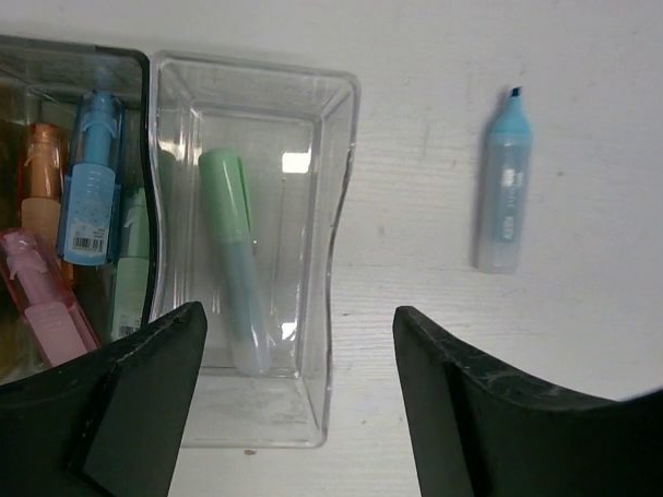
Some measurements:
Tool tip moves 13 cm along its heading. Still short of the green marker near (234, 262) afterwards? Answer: no
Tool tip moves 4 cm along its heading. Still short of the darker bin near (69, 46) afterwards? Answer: yes
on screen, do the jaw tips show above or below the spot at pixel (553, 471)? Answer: above
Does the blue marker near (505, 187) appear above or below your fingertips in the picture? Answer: above
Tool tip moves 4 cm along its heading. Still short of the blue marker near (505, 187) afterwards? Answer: yes
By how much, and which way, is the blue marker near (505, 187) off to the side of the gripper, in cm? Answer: 11.1 cm to the right
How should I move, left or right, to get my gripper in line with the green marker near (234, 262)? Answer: left
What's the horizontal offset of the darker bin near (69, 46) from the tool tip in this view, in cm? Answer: 8.5 cm to the left
